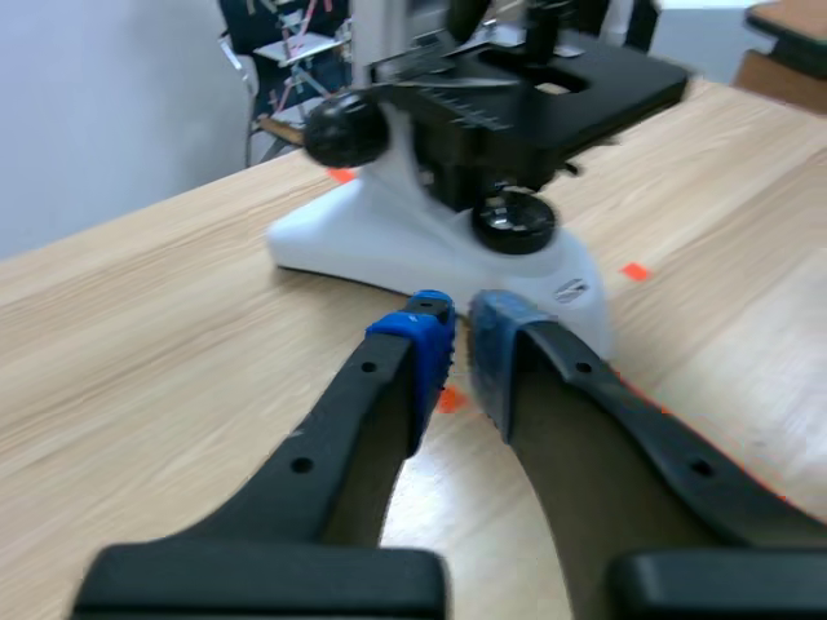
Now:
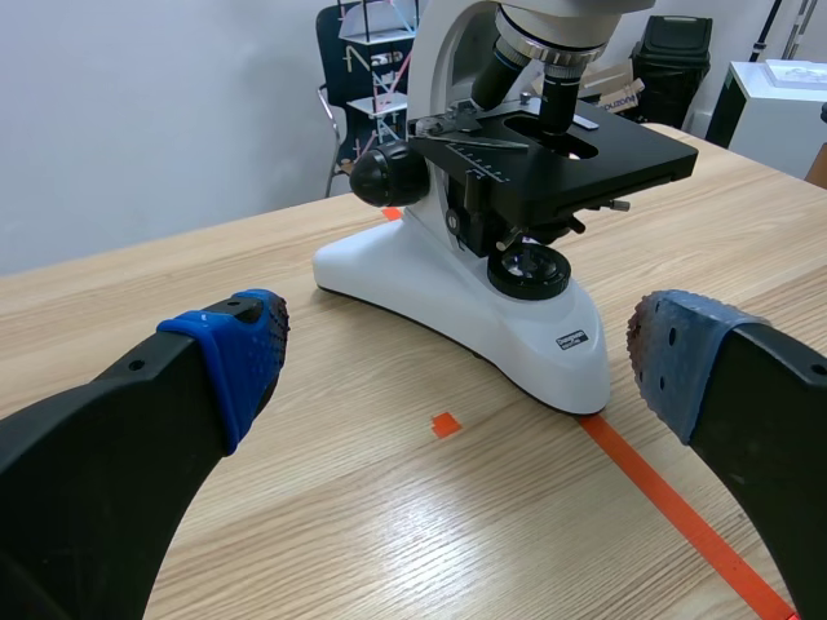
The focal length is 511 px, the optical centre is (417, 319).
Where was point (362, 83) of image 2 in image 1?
[267, 26]
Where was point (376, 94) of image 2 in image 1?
[287, 38]
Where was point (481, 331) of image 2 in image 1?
[471, 293]
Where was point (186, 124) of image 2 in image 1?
[71, 92]
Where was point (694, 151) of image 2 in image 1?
[685, 74]
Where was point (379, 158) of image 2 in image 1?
[331, 113]
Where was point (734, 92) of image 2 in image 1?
[645, 6]
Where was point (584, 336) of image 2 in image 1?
[585, 285]
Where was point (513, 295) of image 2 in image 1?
[503, 250]
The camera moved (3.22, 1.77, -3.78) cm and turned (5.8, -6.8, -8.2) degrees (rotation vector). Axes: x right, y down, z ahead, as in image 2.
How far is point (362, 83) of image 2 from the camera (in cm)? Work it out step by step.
Same point in image 1: (267, 26)
Lens distortion: small
With the camera's turn undone = (267, 26) rotated by (-5.8, 6.8, 8.2) degrees = (373, 84)
Shift in x = 373 − 362 = 11 px
Pixels from centre = 373 − 417 = -44 px
Depth = (focal length × move right − pixels from centre × move ahead) / shift = (511 × 3.22 − (-44) × (-3.78)) / 11 = (1645.42 − 166.32) / 11 = 1479.1 / 11 = 134.5 cm
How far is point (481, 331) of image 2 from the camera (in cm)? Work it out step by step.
Same point in image 1: (471, 293)
Lens distortion: small
With the camera's turn undone = (471, 293) rotated by (-5.8, 6.8, 8.2) degrees = (533, 357)
Shift in x = 533 − 481 = 52 px
Pixels from centre = 533 − 417 = 116 px
Depth = (focal length × move right − pixels from centre × move ahead) / shift = (511 × 3.22 − 116 × (-3.78)) / 52 = (1645.42 − (-438.48)) / 52 = 2083.9 / 52 = 40.1 cm
